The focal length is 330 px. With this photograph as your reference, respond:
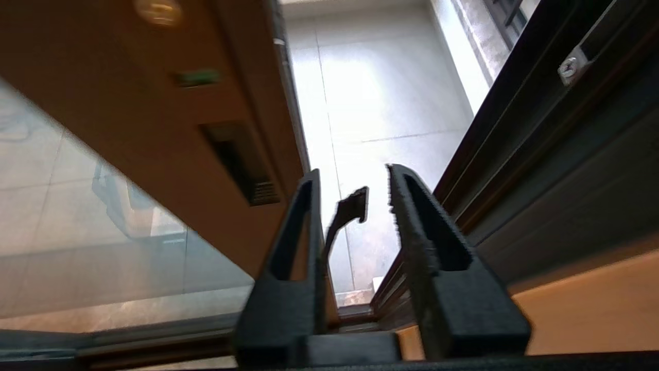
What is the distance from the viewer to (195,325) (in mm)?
1079

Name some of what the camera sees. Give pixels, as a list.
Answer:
- dark door jamb (555,170)
